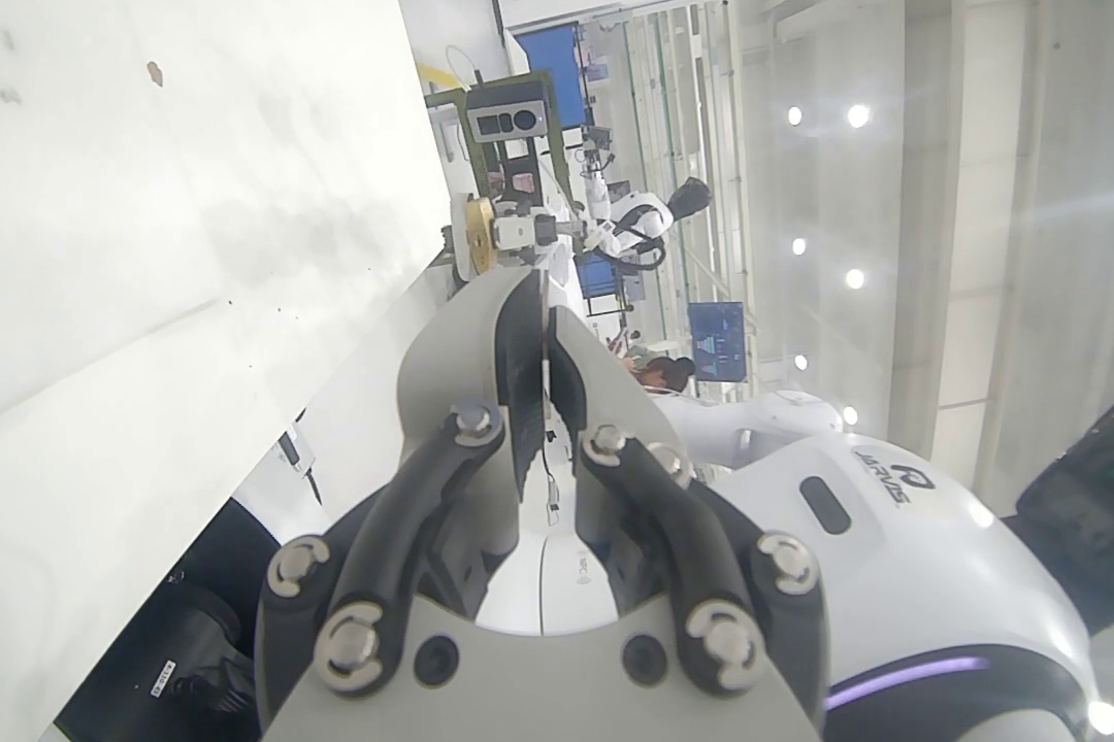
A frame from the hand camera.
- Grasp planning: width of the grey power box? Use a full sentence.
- The span of the grey power box from edge to edge is 4.1 cm.
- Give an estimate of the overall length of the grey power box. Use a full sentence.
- Lengthwise, the grey power box comes in at around 6.1 cm.
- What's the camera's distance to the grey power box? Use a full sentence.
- The grey power box sits 38.1 cm from the camera.
